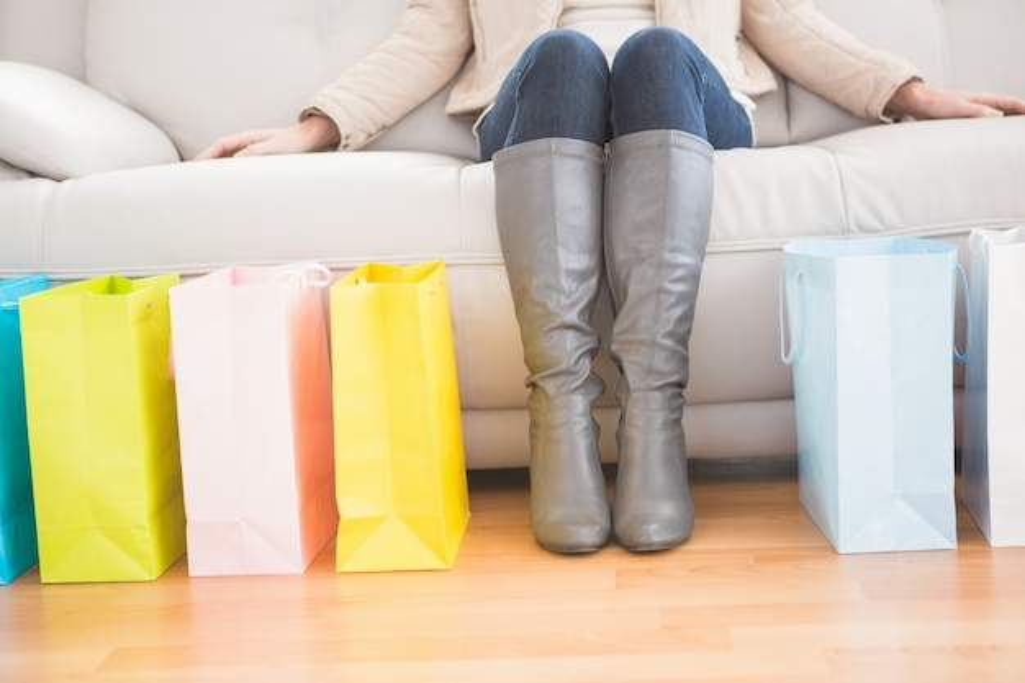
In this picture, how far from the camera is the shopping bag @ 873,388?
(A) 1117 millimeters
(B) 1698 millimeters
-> (B)
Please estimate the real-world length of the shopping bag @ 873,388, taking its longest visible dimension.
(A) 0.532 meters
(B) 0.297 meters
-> (B)
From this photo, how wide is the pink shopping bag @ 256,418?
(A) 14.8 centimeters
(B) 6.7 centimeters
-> (A)
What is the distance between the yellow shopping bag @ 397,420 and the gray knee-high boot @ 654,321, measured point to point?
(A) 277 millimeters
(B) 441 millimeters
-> (A)
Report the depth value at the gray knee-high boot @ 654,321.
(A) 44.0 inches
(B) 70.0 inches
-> (B)
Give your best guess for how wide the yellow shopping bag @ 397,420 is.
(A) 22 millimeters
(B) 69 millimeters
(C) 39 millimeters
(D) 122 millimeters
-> (D)
